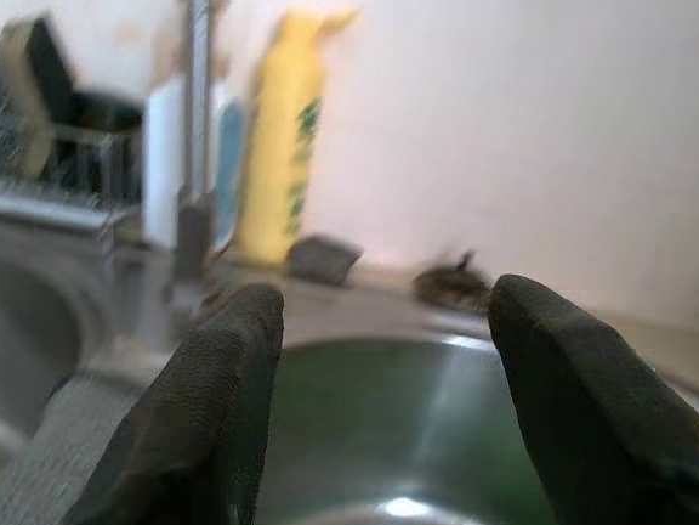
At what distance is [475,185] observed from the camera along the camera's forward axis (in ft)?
1.406

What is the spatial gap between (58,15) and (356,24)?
240mm

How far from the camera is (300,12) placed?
38.3 centimetres

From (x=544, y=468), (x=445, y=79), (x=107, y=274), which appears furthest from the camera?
(x=445, y=79)

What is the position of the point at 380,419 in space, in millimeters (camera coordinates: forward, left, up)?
(381, -24, -123)

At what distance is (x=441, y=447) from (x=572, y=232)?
0.727ft

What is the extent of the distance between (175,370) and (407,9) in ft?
1.262

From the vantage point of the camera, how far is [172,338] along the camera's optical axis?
0.983 ft

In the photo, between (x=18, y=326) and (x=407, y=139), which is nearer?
(x=18, y=326)

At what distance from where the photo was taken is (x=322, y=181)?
0.430 meters

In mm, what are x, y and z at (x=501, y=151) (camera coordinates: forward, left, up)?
(418, -129, 95)

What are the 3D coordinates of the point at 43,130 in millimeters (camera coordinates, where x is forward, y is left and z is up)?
(350, 222, 95)

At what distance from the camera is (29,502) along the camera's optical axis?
17.7 cm

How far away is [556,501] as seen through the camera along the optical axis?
71 millimetres

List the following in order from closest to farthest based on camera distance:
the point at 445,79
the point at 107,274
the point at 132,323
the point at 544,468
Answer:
the point at 544,468
the point at 132,323
the point at 107,274
the point at 445,79

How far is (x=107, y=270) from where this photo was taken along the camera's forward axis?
356 millimetres

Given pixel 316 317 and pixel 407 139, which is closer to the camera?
pixel 316 317

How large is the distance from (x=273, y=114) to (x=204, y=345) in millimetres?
322

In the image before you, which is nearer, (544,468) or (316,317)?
(544,468)

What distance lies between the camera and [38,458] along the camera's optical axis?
0.195m

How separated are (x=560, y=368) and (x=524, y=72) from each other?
384 mm

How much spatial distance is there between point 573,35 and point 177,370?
1.385 ft

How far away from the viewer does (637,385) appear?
2.44 inches
